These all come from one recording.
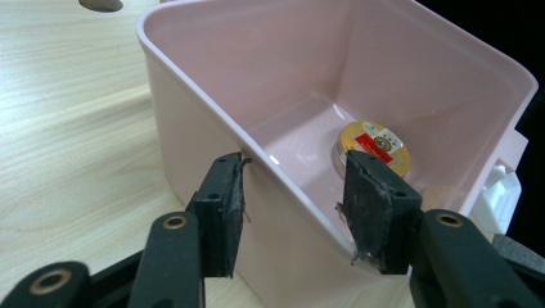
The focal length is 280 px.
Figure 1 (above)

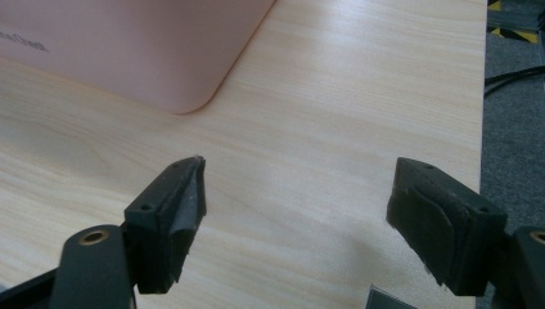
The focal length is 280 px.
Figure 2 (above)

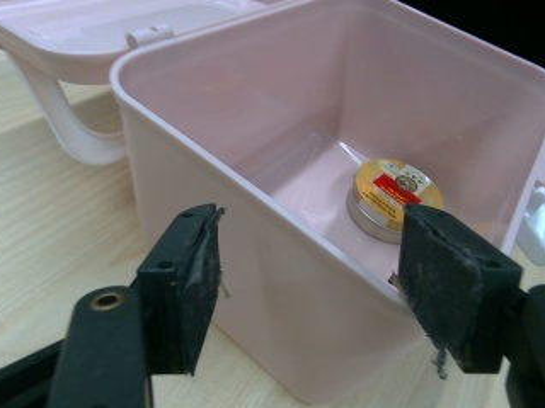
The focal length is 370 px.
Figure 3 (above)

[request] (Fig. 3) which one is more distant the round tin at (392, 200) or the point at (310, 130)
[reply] Between the round tin at (392, 200) and the point at (310, 130), the greater distance from the camera belongs to the point at (310, 130).
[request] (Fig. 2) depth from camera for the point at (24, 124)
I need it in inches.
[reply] From where the picture was taken, the point at (24, 124) is about 6.7 inches away.
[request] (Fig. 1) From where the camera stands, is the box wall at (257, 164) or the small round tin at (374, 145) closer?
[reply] The nearer to the camera, of the box wall at (257, 164) and the small round tin at (374, 145), is the box wall.
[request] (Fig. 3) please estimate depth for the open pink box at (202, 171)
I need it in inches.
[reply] The open pink box at (202, 171) appears at a camera distance of 5.1 inches.
